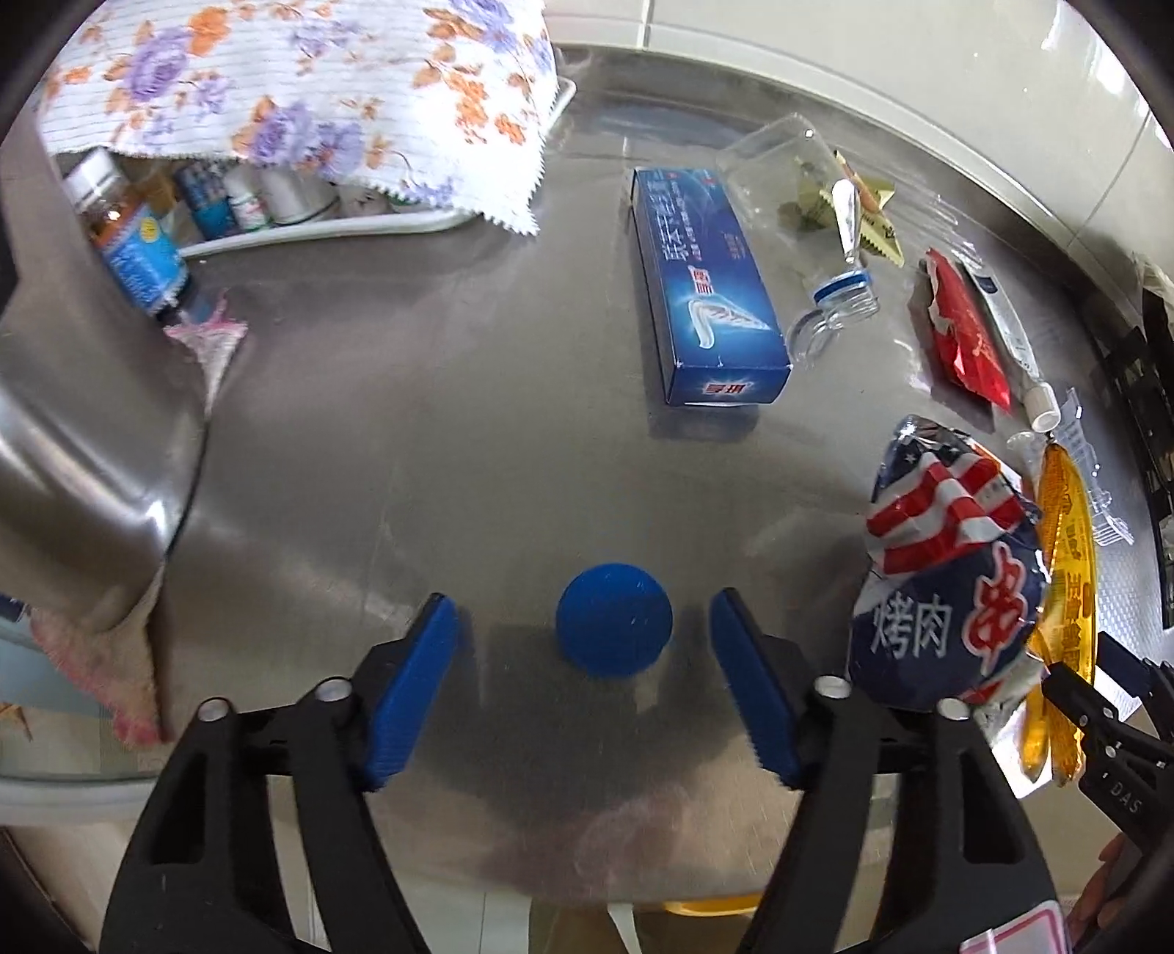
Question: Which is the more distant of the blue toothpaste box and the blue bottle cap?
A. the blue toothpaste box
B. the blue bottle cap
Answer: A

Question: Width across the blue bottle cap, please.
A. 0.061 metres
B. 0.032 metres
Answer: B

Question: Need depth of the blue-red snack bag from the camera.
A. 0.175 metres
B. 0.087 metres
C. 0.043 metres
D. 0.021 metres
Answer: B

